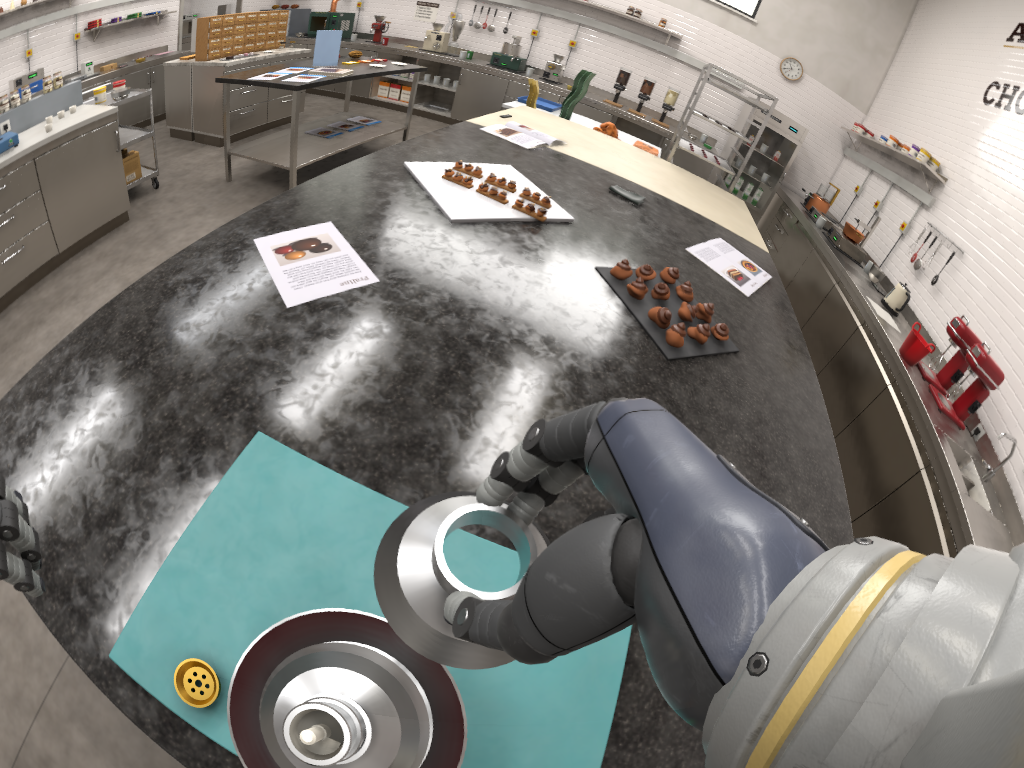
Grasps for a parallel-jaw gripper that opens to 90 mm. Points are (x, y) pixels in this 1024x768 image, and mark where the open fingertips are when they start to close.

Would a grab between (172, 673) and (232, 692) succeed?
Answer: Yes

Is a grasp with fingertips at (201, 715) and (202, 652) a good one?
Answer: Yes

